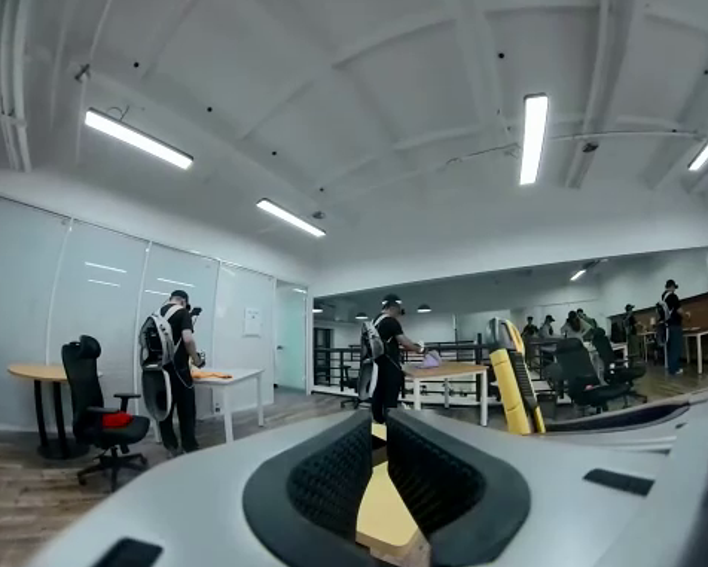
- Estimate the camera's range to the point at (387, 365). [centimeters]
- Around 231 centimeters.
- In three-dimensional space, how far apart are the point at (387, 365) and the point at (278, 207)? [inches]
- Estimated: 90 inches.
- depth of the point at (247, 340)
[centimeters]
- Roughly 339 centimeters from the viewpoint.
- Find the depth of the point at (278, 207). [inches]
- Its depth is about 107 inches.
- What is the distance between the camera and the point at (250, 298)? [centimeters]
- Roughly 357 centimeters from the viewpoint.
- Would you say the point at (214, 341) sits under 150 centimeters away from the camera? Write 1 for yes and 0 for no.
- 0
